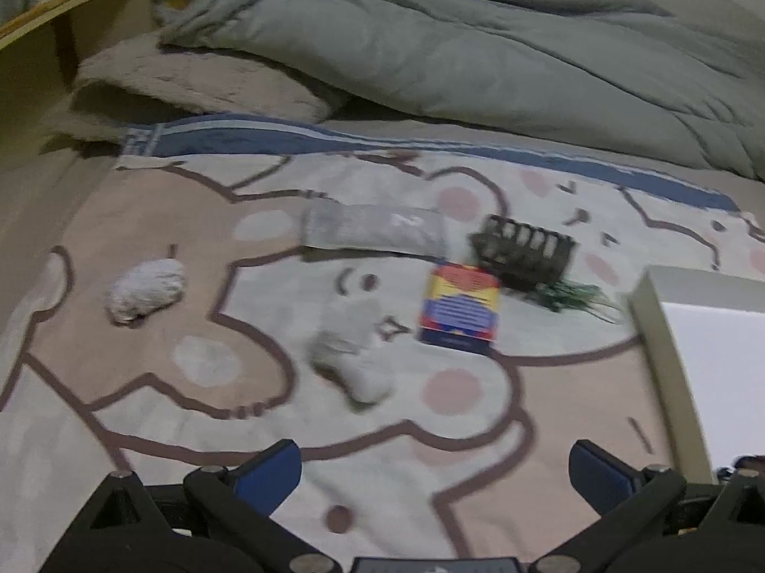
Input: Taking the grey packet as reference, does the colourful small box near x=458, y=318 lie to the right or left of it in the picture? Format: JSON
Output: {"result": "right"}
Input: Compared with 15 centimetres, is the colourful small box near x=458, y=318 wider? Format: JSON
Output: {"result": false}
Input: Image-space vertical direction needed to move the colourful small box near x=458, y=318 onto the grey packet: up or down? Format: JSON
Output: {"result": "up"}
